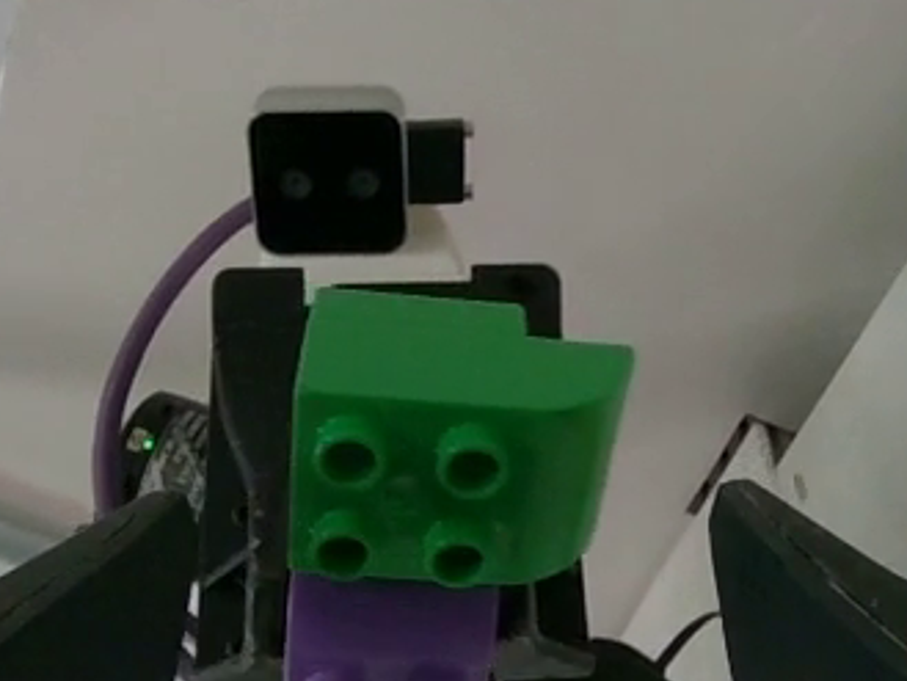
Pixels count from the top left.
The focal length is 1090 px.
Operator: Does the green brick seen at x=450, y=431 have a width above 0.027 m?
A: Yes
B: No
Robot: A
Operator: the spot where the green brick seen at x=450, y=431 is: what camera-relative move (left/right, up/down, forward/back) gets the purple lego seen at x=390, y=657 there?
A: right: 0.010 m, down: 0.034 m, back: 0.022 m
B: right: 0.010 m, up: 0.034 m, back: 0.022 m
Robot: B
